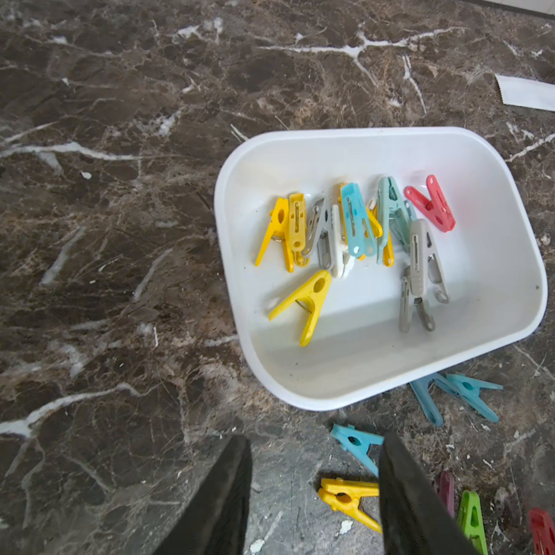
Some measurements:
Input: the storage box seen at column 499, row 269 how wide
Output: I'd say 16.9 centimeters.
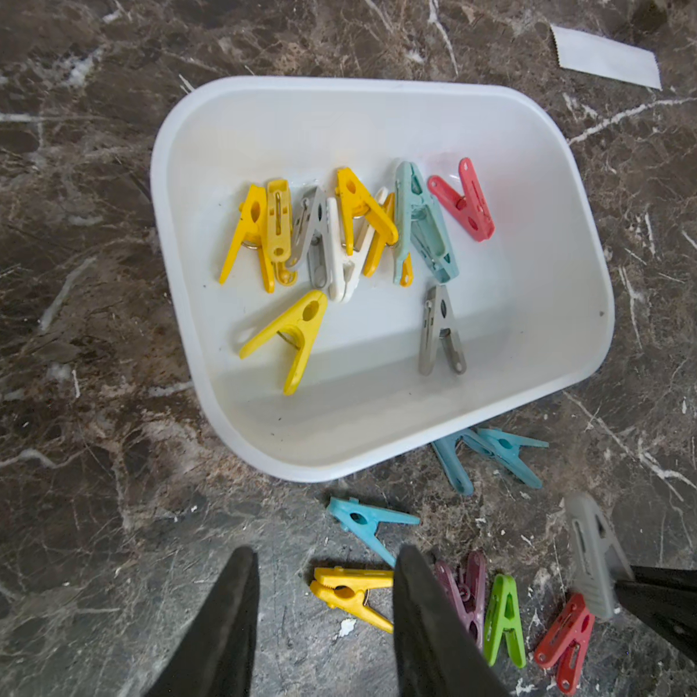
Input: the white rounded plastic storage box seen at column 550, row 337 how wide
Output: I'd say 17.1 centimeters.
